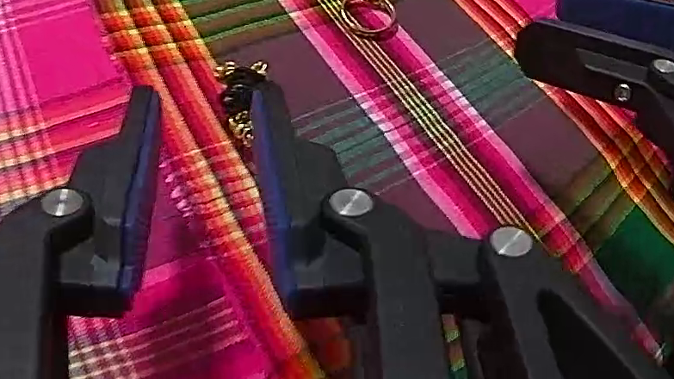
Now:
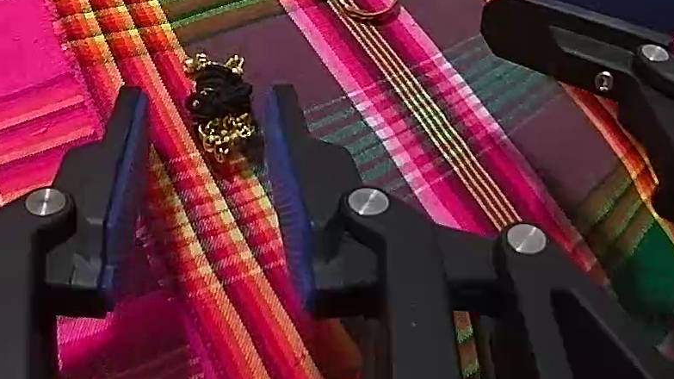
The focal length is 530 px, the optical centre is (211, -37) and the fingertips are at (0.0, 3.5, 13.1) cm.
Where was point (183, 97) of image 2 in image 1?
[215, 96]
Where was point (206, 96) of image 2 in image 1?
[236, 92]
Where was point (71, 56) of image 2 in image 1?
[119, 64]
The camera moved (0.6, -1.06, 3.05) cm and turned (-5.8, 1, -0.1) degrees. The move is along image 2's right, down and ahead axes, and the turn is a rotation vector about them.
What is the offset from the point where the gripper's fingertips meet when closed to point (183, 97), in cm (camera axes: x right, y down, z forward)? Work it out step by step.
Match in image 1: (215, 96)
Lens distortion: small
Without the rotation = (215, 96) rotated by (5.8, -1, 0.1) degrees = (206, 40)
Shift in y = 40 - 97 = -57 px
Pixels from centre = 40 - (-37) = 77 px
Depth = (focal length × move down - pixels from centre × move ahead) / shift = (530 × (-1.06) - 77 × 3.05) / (-57) = (-561.8 - 234.85) / (-57) = -796.65 / (-57) = 14.0 cm
Right of the camera = (x - centre x) × depth / focal length = (183 - 211) × 14.0 / 530 = -0.7 cm
Down from the camera = (y - centre y) × depth / focal length = (97 - (-37)) × 14.0 / 530 = 3.5 cm
Offset = (right, down, depth) - fingertips = (-0.7, 3.5, 14.0) - (0.0, 3.5, 13.1) = (-0.7, 0.0, 0.9) cm
Is that point where the fingertips would close? maybe
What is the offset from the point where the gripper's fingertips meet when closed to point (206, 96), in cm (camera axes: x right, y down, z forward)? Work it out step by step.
Match in image 1: (236, 92)
Lens distortion: small
Without the rotation = (236, 92) rotated by (5.8, -1, 0.1) degrees = (226, 36)
Shift in y = 36 - 96 = -60 px
Pixels from centre = 36 - (-37) = 73 px
Depth = (focal length × move down - pixels from centre × move ahead) / shift = (530 × (-1.06) - 73 × 3.05) / (-60) = (-561.8 - 222.65) / (-60) = -784.45 / (-60) = 13.1 cm
Right of the camera = (x - centre x) × depth / focal length = (206 - 211) × 13.1 / 530 = -0.1 cm
Down from the camera = (y - centre y) × depth / focal length = (96 - (-37)) × 13.1 / 530 = 3.3 cm
Offset = (right, down, depth) - fingertips = (-0.1, 3.3, 13.1) - (0.0, 3.5, 13.1) = (-0.1, -0.2, 0.0) cm
Is that point where the fingertips would close? yes
